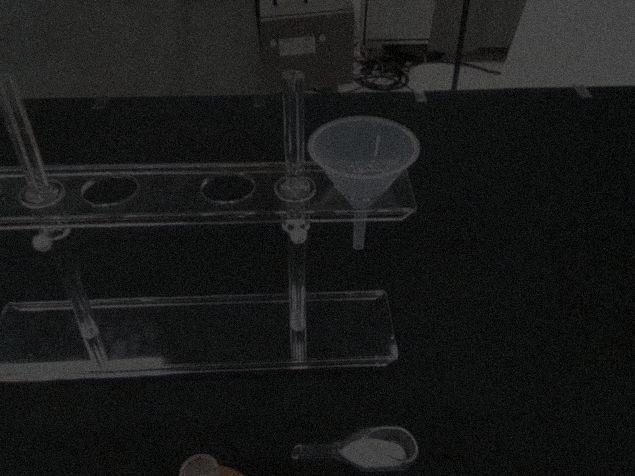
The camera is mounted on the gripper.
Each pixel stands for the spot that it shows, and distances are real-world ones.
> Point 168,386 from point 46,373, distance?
11.9 cm
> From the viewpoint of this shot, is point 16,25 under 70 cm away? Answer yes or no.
no
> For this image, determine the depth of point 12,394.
57.4 cm
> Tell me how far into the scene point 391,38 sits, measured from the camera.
246.4 cm
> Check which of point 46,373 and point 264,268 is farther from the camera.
point 264,268
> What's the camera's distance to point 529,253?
73.4 cm
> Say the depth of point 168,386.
58.1 cm
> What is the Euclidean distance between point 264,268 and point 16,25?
103.9 cm
